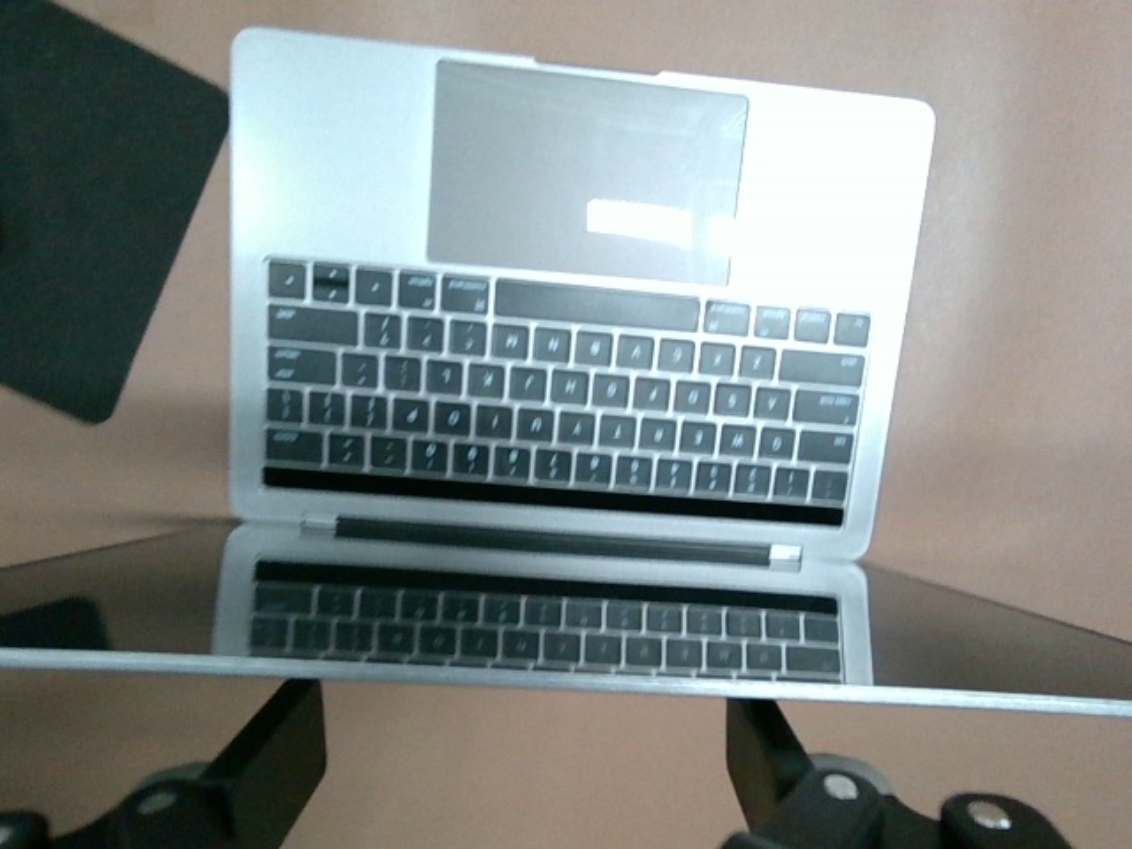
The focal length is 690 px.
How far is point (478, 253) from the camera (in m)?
0.300
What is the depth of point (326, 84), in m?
0.286
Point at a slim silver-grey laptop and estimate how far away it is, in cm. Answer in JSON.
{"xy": [568, 319], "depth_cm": 30.6}
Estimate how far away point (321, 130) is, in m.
0.288
